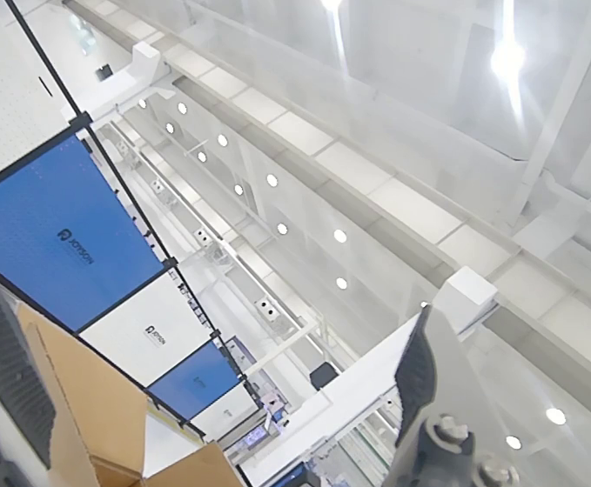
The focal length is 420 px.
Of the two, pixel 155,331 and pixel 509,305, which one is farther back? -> pixel 509,305
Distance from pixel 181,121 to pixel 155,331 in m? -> 9.15 meters
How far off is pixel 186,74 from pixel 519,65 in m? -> 7.55 meters
